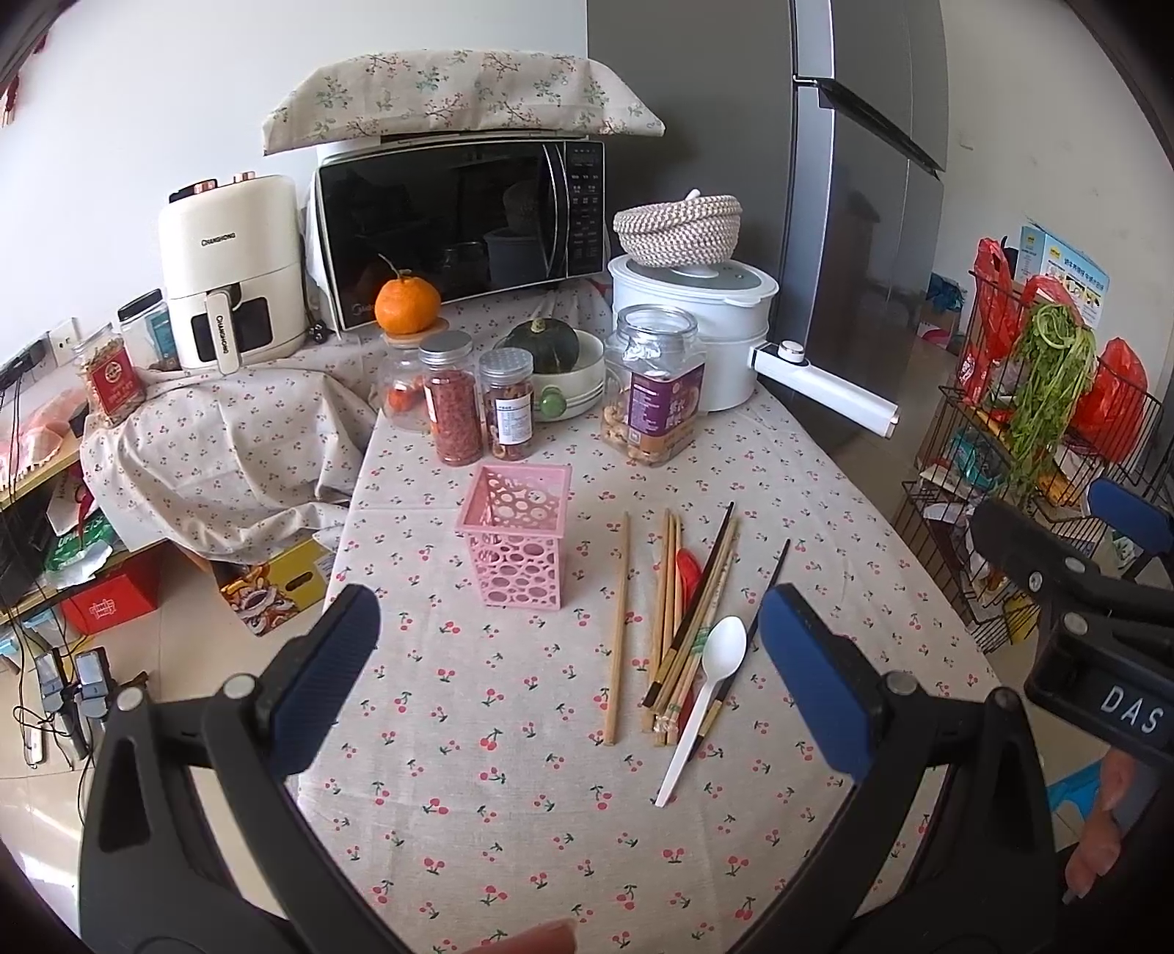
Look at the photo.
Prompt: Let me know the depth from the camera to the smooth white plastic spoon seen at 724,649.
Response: 31 cm

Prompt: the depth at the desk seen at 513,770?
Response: 25 cm

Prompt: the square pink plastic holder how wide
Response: 7 cm

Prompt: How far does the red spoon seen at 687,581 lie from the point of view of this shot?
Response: 38 cm

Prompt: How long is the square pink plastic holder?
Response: 12 cm

